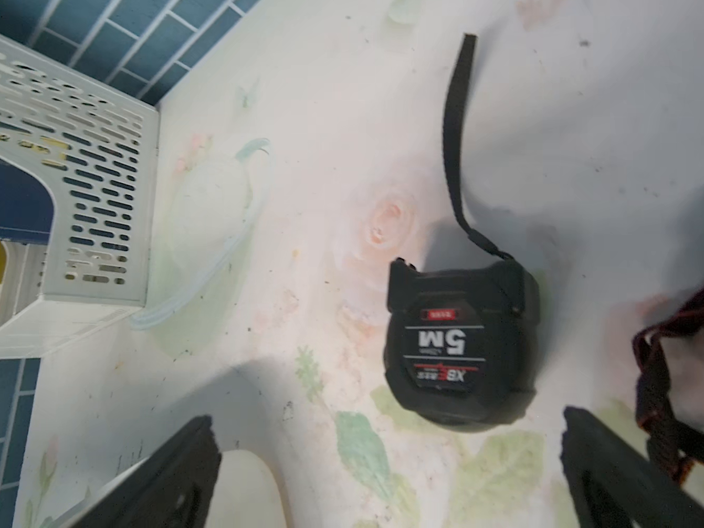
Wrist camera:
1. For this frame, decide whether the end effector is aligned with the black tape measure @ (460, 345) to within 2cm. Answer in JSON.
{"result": false}
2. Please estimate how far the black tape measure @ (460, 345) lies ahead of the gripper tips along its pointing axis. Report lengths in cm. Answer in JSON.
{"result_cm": 4.9}
